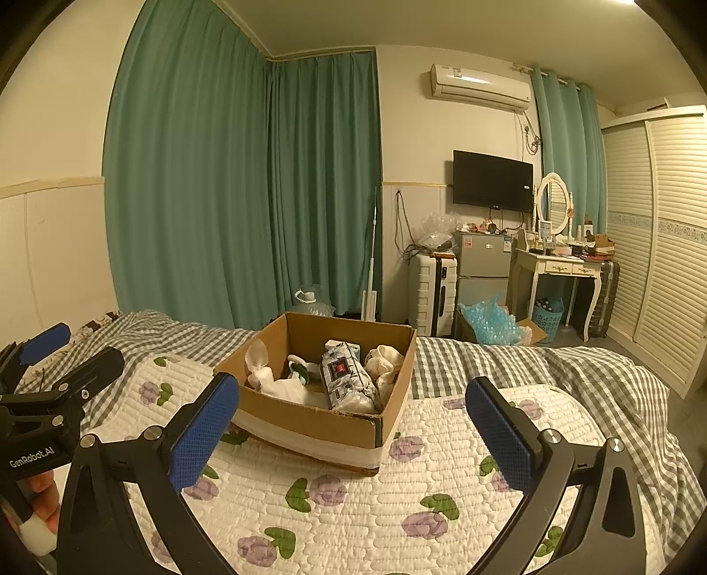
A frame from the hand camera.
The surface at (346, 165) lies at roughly two hundred centimetres from the camera.
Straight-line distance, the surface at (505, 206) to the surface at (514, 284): sixty-two centimetres.
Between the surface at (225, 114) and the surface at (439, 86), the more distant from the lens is the surface at (439, 86).
